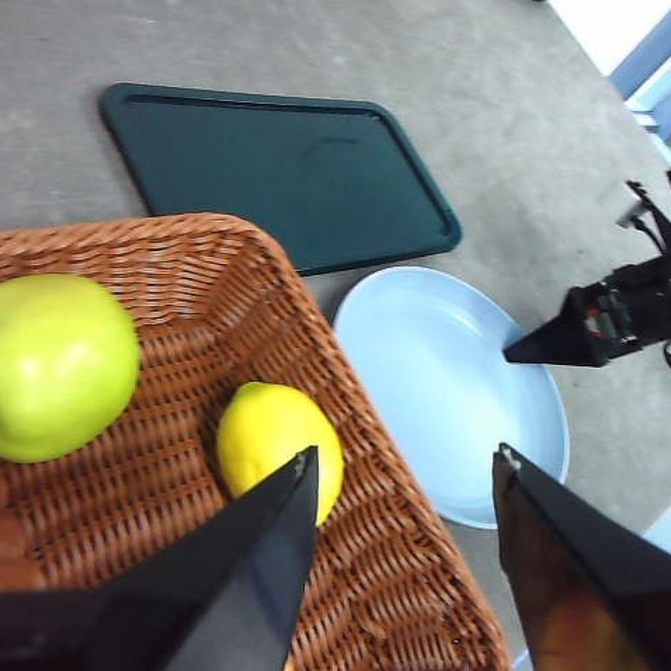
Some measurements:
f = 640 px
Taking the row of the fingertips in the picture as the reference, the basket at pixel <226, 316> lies above it.
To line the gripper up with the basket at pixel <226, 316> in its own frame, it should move 11cm left and 5cm down.
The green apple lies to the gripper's left.
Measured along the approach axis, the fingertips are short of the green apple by 12cm.
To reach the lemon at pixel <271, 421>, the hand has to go left.
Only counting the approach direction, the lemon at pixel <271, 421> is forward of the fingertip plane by 16cm.
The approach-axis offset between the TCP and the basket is 24cm.
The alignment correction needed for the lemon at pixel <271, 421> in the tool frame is 7cm left and 8cm down.
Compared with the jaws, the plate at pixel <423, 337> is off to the right.
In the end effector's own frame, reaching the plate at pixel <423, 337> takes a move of 1cm right, 10cm down and 34cm forward.
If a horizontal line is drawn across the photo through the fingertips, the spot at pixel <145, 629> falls below it.
